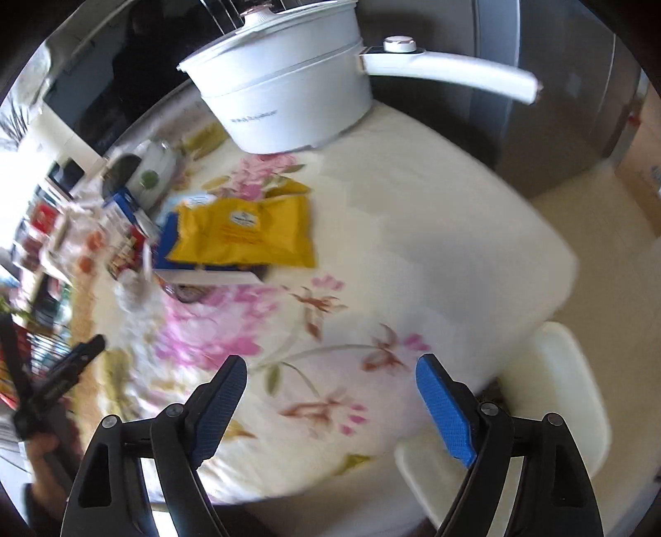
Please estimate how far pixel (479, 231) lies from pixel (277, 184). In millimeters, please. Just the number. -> 225
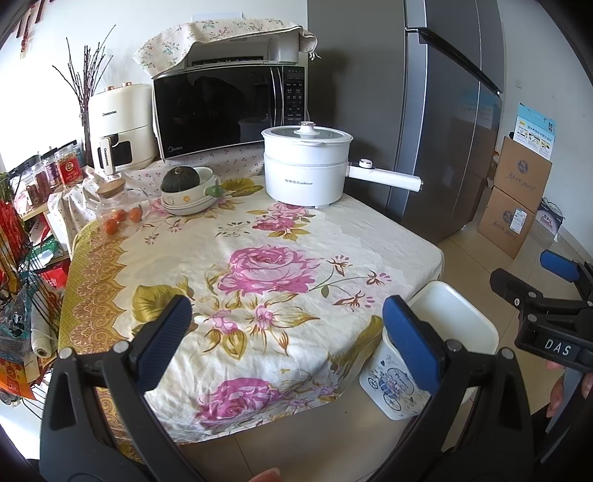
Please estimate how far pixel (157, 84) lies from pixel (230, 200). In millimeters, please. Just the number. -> 391
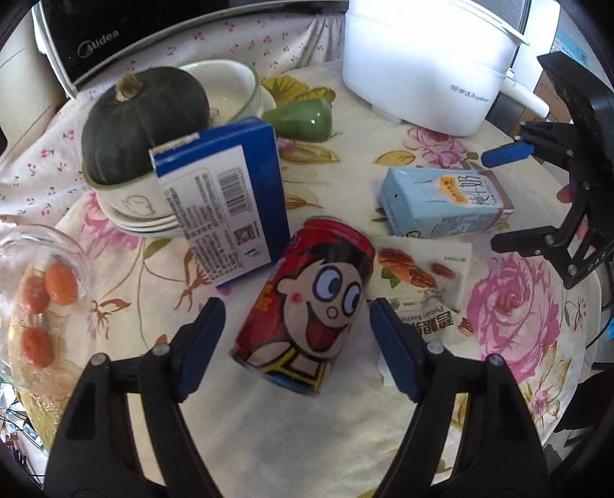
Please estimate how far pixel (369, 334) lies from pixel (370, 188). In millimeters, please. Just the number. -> 116
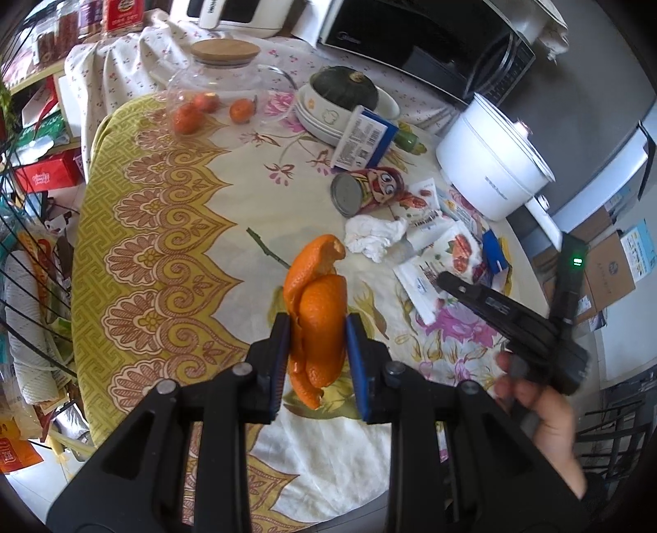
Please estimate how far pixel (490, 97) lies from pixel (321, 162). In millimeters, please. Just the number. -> 461
